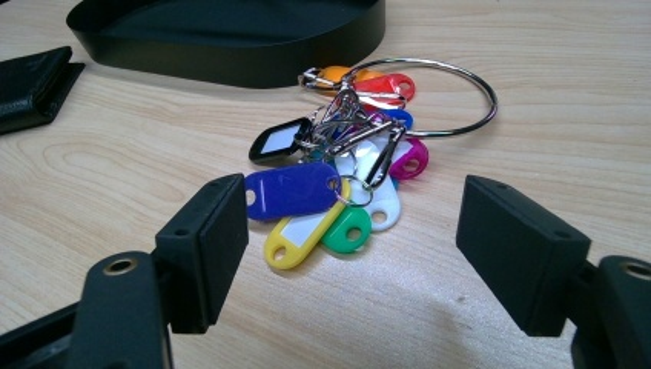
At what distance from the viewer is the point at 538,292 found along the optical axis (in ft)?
0.222

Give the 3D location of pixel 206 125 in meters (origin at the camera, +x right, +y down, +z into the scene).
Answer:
(-0.074, -0.037, 0.208)

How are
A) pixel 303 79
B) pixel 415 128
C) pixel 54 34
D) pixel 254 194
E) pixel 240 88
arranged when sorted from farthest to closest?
pixel 54 34, pixel 240 88, pixel 303 79, pixel 415 128, pixel 254 194

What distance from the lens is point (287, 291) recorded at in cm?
12.9

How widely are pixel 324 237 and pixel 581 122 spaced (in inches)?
5.59

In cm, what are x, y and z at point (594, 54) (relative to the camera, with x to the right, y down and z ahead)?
(16.4, -7.9, 20.1)

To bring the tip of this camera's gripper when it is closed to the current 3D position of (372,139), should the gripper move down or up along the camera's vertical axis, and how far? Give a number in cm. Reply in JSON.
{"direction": "up", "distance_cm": 2.8}

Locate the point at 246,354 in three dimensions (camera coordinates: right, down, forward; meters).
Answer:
(-0.027, 0.059, 0.116)

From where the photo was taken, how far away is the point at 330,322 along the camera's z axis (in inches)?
4.68

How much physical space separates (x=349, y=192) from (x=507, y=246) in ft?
0.236

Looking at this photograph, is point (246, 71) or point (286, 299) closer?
point (286, 299)

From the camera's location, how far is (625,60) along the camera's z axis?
19.3 cm

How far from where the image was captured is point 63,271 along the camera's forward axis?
0.150 m

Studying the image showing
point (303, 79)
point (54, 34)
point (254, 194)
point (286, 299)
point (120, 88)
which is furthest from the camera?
point (54, 34)

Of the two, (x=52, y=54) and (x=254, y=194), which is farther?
(x=52, y=54)

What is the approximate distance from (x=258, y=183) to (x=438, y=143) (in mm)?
92

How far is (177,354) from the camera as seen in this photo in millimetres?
118

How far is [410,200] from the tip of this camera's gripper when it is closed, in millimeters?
46

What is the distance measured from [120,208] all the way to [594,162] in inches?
8.99

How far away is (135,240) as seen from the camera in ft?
0.510

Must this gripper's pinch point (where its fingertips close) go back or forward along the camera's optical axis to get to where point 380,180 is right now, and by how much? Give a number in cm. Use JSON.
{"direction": "forward", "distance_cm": 2.9}

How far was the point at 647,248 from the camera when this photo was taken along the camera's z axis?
0.121 m

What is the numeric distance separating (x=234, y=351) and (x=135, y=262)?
6.8 centimetres

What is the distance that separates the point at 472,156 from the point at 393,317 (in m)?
0.088

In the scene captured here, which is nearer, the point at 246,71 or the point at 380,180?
the point at 380,180

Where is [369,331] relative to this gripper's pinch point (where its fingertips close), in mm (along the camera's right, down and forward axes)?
(6, 44, 3)

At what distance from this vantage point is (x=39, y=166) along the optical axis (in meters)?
0.203
